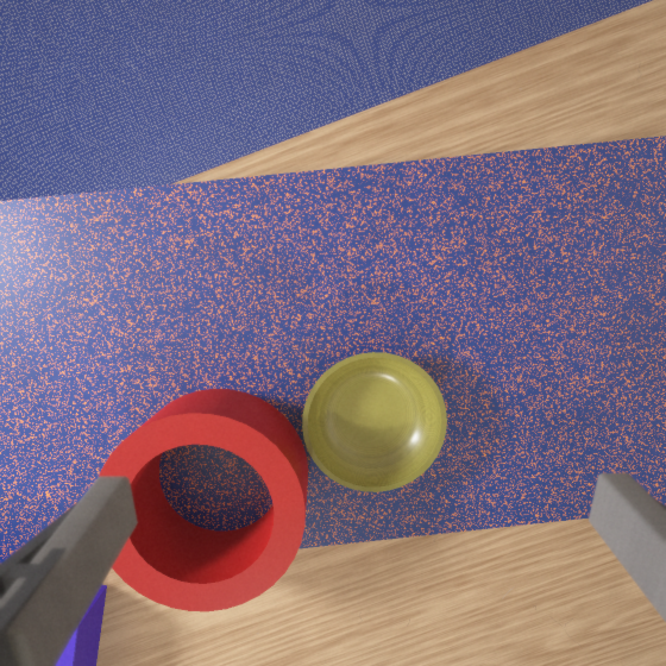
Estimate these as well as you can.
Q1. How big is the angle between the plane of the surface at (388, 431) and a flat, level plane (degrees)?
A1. 0

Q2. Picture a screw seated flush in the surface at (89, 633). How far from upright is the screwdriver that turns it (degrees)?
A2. 90

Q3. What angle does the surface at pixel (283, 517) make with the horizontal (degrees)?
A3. 0

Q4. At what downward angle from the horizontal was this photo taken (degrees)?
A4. 82

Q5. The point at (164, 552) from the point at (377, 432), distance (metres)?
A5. 0.136

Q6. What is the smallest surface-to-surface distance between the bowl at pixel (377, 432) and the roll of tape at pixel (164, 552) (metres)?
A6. 0.005

